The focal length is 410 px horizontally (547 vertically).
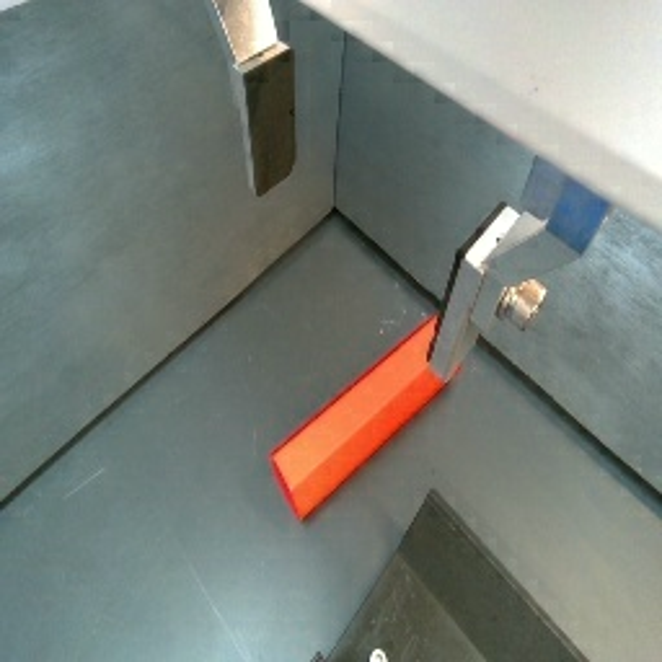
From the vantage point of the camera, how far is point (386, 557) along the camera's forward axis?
0.876 feet

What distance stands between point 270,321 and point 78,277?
5.81 inches

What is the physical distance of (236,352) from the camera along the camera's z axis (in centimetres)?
34.0

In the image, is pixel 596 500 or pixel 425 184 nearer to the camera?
pixel 596 500

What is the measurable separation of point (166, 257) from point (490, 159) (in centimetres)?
27.0

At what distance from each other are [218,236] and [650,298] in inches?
12.87

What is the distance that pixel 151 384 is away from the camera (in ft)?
1.073

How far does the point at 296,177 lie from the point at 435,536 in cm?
26.2

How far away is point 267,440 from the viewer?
305 mm

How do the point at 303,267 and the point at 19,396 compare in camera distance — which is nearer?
the point at 19,396

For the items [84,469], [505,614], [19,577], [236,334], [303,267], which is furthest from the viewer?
[303,267]

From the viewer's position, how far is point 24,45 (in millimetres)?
271

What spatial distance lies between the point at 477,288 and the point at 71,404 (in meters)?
0.300

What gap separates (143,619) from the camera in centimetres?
25.1

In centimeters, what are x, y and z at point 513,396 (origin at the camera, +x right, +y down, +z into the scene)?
(15.1, 3.8, 32.0)

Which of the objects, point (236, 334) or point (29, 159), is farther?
point (236, 334)

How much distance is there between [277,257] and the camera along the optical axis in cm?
37.8

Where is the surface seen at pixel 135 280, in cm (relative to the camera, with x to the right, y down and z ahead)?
(-14.6, -3.1, 31.4)

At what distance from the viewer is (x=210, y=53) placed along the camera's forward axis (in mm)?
334

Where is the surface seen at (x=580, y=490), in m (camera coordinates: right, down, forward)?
(0.183, 0.084, 0.286)

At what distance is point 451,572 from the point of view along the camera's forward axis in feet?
0.800

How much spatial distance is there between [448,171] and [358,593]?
26.0cm

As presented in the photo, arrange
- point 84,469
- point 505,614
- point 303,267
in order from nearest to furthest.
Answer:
point 505,614 → point 84,469 → point 303,267
